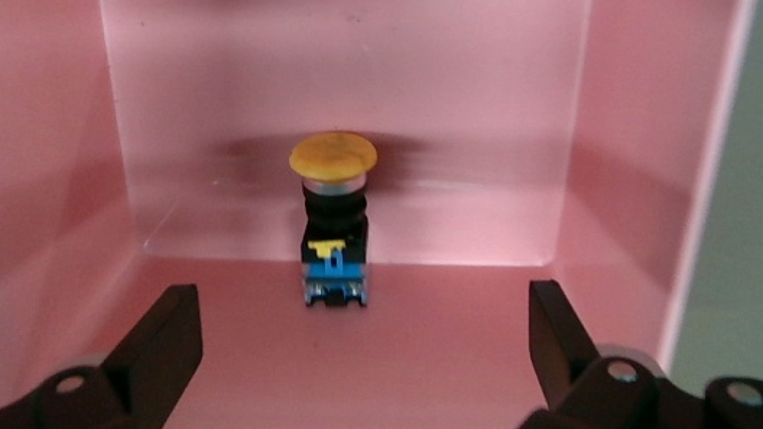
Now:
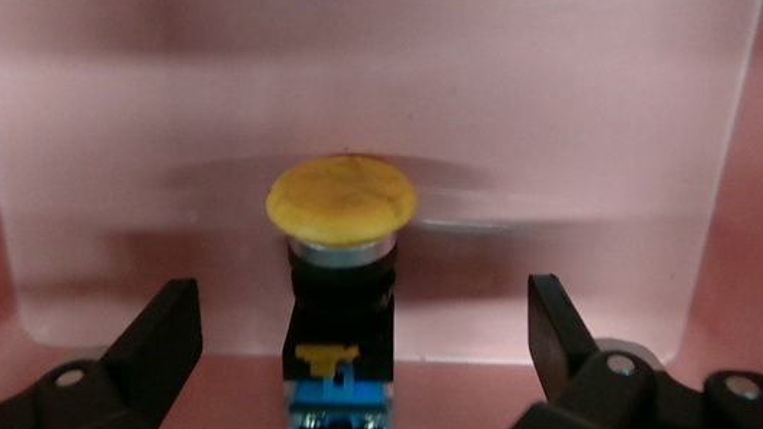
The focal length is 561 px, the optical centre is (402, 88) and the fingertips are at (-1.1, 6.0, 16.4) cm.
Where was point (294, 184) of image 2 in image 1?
[304, 149]
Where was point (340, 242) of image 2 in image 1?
[332, 179]
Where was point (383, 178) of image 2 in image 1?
[357, 145]
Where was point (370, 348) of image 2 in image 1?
[351, 242]
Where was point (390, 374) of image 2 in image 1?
[364, 259]
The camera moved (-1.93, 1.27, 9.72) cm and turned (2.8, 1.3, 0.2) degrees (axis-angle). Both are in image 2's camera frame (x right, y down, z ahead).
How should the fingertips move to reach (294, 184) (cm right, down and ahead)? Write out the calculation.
Match in image 1: (304, 149)
Lens distortion: small
With the camera's turn undone = (304, 149) rotated by (-2.8, -1.3, -0.2) degrees = (290, 178)
Parallax in y = 178 - 184 = -6 px, too small to triangulate
Estimated depth ~ 14.6 cm
Right of the camera = (x - centre x) * depth / focal length = (294 - 402) * 14.6 / 561 = -2.8 cm
Down from the camera = (y - centre y) * depth / focal length = (184 - 88) * 14.6 / 561 = 2.5 cm
From the fingertips = (right, down, depth) - fingertips = (-2.8, 2.5, 14.6) - (-1.1, 6.0, 16.4) = (-1.7, -3.5, -1.8) cm
Is that point where the fingertips would close? no
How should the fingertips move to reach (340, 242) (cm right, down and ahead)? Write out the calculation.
Match in image 1: (332, 179)
Lens distortion: small
With the camera's turn undone = (332, 179) rotated by (-2.8, -1.3, -0.2) degrees = (319, 208)
Parallax in y = 208 - 242 = -34 px
Pixels from centre = 208 - 88 = 120 px
Depth = (focal length * move down - pixels from centre * move ahead) / parallax = (561 * 1.27 - 120 * 9.72) / (-34) = (712.47 - 1166.4) / (-34) = -453.93 / (-34) = 13.4 cm
Right of the camera = (x - centre x) * depth / focal length = (340 - 402) * 13.4 / 561 = -1.5 cm
Down from the camera = (y - centre y) * depth / focal length = (242 - 88) * 13.4 / 561 = 3.7 cm
From the fingertips = (right, down, depth) - fingertips = (-1.5, 3.7, 13.4) - (-1.1, 6.0, 16.4) = (-0.4, -2.3, -3.0) cm
Is that point where the fingertips would close? no
